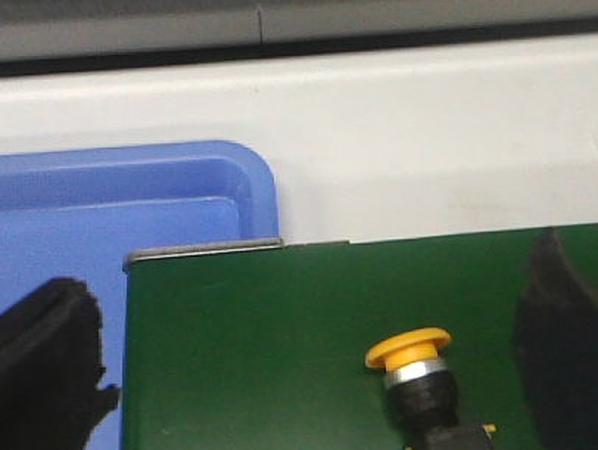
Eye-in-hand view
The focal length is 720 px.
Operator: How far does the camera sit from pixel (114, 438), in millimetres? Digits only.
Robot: 388
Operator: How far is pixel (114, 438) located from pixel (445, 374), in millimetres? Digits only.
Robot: 181
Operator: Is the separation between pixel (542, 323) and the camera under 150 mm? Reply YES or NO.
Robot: YES
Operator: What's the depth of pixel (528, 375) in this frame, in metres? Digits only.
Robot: 0.110
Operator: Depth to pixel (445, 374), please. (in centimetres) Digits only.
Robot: 31.0
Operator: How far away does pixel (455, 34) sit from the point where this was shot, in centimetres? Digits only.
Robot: 50.7
